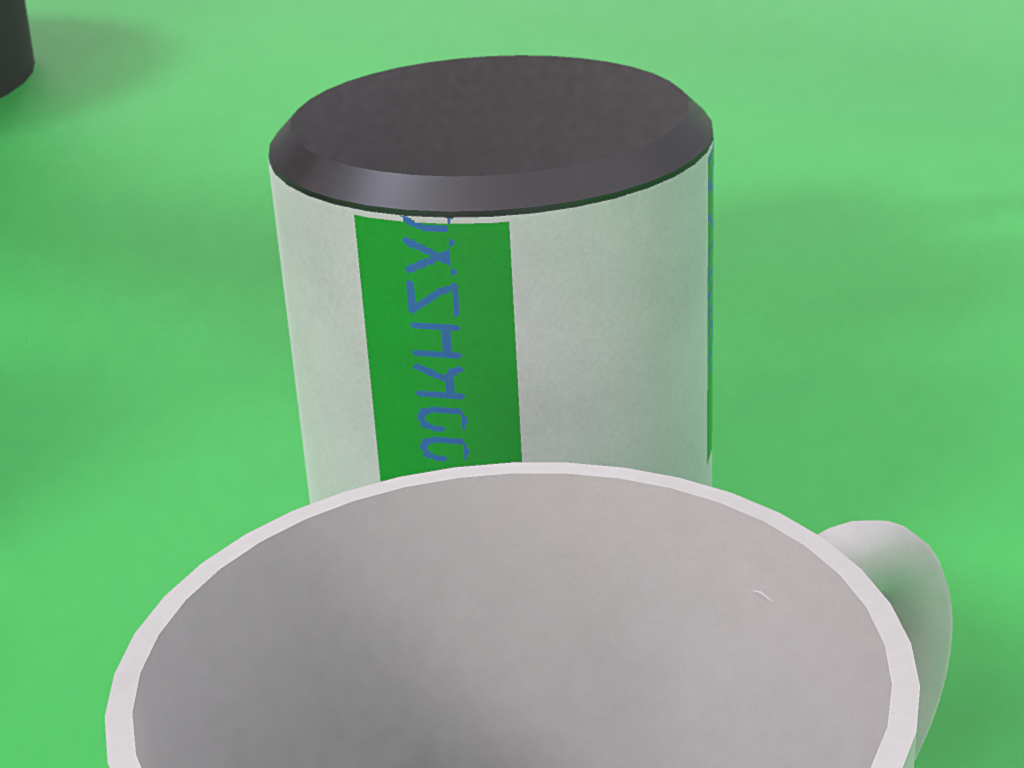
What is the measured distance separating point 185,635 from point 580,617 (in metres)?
0.060

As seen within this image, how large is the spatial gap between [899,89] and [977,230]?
0.150 meters

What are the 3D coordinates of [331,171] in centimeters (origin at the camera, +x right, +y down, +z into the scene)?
(-2.8, -3.3, 25.1)

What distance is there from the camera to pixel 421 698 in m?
0.239

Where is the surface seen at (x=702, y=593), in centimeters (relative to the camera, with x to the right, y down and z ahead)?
(2.6, 2.9, 22.4)

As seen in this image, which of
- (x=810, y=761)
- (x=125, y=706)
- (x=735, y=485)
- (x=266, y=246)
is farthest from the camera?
(x=266, y=246)

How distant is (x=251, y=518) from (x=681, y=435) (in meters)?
0.133

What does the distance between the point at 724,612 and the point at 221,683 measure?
0.068m

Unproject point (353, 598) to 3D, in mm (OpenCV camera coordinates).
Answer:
(-22, 30, 226)

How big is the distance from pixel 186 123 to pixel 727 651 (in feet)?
1.543

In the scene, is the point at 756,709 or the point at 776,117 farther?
the point at 776,117

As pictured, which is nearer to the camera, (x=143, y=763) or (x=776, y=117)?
(x=143, y=763)

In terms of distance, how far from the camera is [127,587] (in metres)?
0.348

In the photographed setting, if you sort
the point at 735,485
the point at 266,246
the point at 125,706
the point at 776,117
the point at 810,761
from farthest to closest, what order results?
the point at 776,117 → the point at 266,246 → the point at 735,485 → the point at 810,761 → the point at 125,706

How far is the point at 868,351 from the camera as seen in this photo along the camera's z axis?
1.418ft

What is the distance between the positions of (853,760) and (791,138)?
0.415m

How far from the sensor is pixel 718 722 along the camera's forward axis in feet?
0.759

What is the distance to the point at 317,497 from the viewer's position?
0.941 ft

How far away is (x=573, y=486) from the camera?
0.738 feet

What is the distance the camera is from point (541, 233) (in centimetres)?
24.2

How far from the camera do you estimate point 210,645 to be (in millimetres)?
208

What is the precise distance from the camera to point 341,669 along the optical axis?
0.230m
